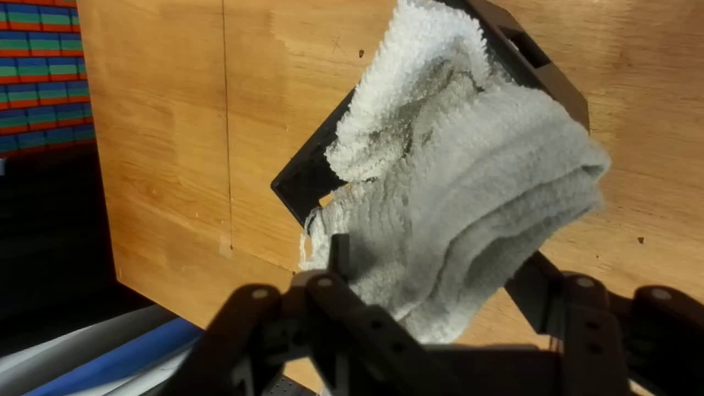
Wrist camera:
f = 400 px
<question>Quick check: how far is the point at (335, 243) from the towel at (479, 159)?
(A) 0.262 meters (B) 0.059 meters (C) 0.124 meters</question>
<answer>(B)</answer>
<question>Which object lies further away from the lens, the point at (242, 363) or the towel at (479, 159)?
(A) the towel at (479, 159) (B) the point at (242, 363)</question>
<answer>(A)</answer>
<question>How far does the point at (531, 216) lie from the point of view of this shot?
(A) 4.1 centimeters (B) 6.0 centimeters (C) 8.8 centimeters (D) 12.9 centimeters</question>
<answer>(D)</answer>
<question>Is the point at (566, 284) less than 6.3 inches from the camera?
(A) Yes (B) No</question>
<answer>(A)</answer>
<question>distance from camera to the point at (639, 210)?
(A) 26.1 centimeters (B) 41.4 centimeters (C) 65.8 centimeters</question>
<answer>(A)</answer>
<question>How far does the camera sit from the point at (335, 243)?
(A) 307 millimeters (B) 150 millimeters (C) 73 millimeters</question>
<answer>(B)</answer>
